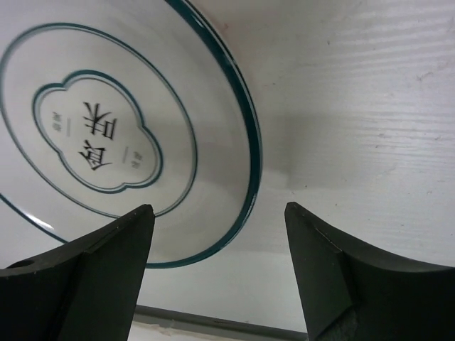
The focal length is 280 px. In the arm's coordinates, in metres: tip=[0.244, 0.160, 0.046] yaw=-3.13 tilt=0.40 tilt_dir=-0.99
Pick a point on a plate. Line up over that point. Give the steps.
Plate: pixel (126, 106)
Spot straight below the gripper: (228, 185)
Offset right in the picture ≈ -0.055 m
Offset up in the picture ≈ 0.047 m
Picture right, in the arm's axes = (cos(yaw), sin(yaw)) = (cos(-3.13), sin(-3.13)) = (-1.000, -0.012)
Picture up, in the arm's axes = (-sin(yaw), cos(yaw)) = (0.012, -1.000)
Move = offset right * picture right + offset up * picture up = -0.055 * (-1.000, -0.012) + 0.047 * (0.012, -1.000) = (0.056, -0.046) m
Target = tip + move = (0.244, 0.160) + (0.056, -0.046) = (0.300, 0.114) m
Distance to move = sqrt(0.056^2 + (-0.046)^2) = 0.072 m
Already lined up (within 0.02 m)? 0.072 >= 0.02, so no
